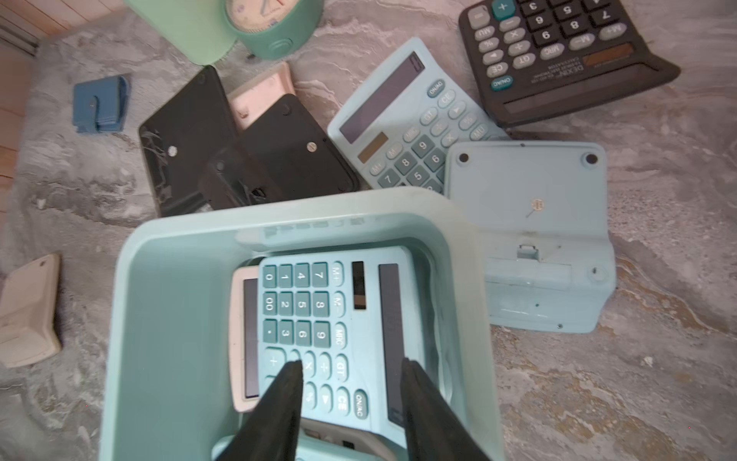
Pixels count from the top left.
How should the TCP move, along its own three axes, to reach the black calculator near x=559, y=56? Right by 17.6 cm, up by 11.2 cm, forward by 19.9 cm.
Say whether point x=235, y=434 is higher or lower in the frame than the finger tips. Lower.
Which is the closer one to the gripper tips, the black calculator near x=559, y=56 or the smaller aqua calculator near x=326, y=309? The smaller aqua calculator.
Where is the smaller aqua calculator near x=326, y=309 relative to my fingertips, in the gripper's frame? Left by 2.2 cm, down by 5.4 cm, forward by 8.9 cm.
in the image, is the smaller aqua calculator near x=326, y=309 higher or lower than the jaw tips Higher.
